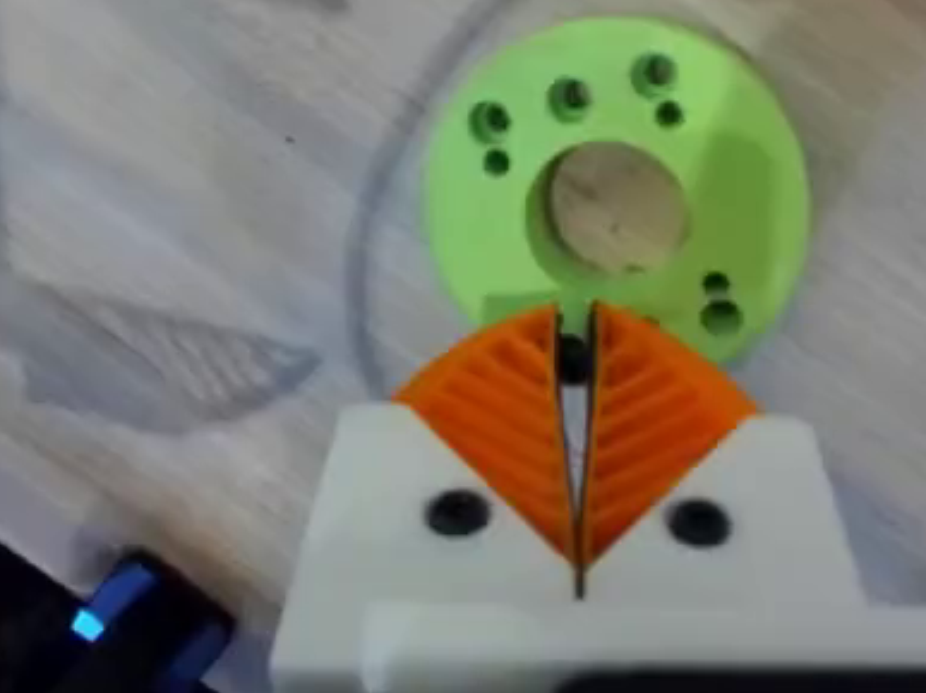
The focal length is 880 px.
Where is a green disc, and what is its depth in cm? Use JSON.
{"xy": [632, 80], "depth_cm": 18.7}
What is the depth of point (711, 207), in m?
0.20
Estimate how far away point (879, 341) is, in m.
0.22
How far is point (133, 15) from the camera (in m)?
0.23
